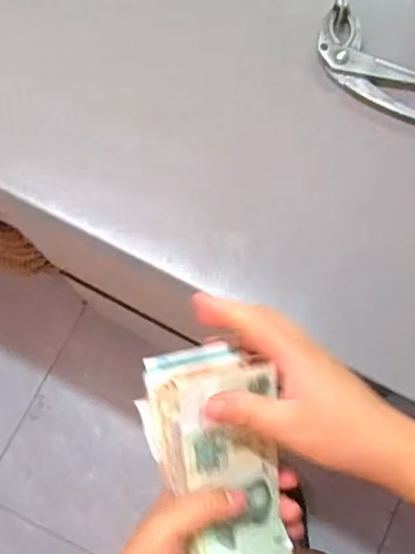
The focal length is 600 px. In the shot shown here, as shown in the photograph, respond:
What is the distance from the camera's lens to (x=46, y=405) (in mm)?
1222

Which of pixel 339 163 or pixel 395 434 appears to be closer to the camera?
pixel 395 434

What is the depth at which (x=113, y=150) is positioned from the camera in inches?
22.09

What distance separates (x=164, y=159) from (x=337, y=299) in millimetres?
200

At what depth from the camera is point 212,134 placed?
560mm

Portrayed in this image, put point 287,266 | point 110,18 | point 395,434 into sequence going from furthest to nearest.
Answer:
point 110,18 → point 287,266 → point 395,434

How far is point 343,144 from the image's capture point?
1.744ft

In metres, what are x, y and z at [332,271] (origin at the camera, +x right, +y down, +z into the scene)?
(0.111, -0.005, 0.524)

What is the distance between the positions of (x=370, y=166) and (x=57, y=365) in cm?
87.4

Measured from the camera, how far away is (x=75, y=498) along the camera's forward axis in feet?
3.945

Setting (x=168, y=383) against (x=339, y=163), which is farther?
(x=339, y=163)

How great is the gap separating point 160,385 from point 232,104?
11.99 inches

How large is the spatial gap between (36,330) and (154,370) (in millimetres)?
999

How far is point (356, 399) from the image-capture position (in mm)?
333

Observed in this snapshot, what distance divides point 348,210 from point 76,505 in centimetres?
93.3

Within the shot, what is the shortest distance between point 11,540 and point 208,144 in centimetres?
98.0

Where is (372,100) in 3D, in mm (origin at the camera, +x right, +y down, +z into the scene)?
(145, -154, 534)

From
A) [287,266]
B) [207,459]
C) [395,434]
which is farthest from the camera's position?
[287,266]

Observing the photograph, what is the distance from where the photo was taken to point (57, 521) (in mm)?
1192

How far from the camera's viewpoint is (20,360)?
124.6 cm

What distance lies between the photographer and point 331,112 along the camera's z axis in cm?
53.8

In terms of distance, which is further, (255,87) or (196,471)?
(255,87)

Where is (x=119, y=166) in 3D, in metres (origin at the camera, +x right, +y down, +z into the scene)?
(-0.078, -0.097, 0.555)
